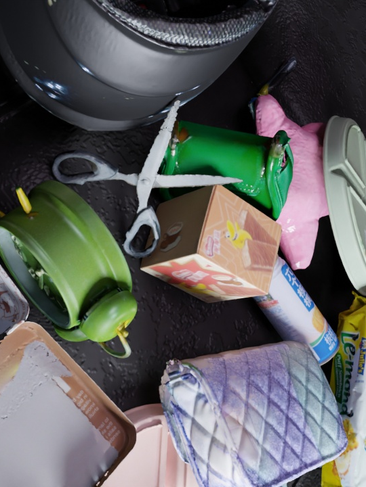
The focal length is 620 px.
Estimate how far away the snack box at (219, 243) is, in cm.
61.7
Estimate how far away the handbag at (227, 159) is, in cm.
61.4
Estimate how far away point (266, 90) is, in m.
0.76
